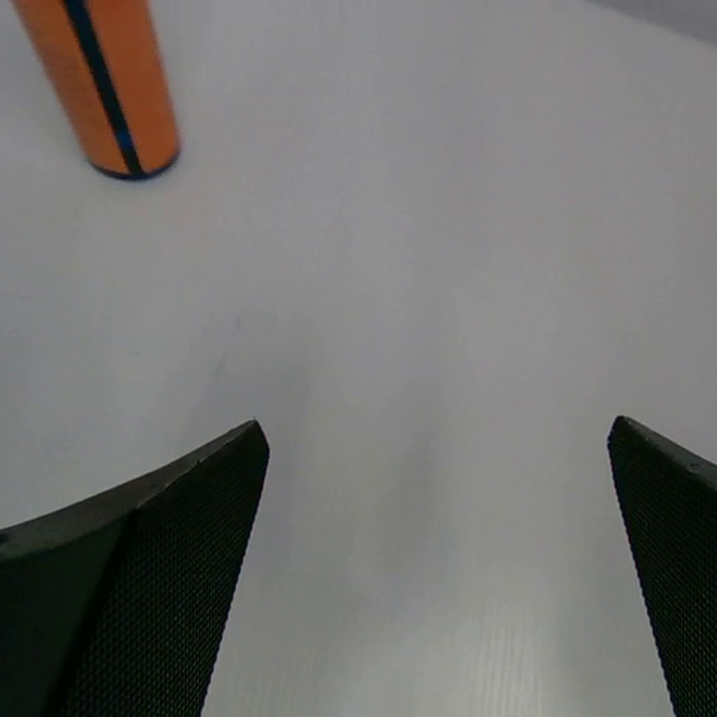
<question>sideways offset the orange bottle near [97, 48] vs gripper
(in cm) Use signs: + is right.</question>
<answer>-15.4</answer>
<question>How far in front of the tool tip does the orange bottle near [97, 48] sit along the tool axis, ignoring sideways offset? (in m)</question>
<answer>0.196</answer>
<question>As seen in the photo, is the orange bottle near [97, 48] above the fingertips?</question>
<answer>yes</answer>
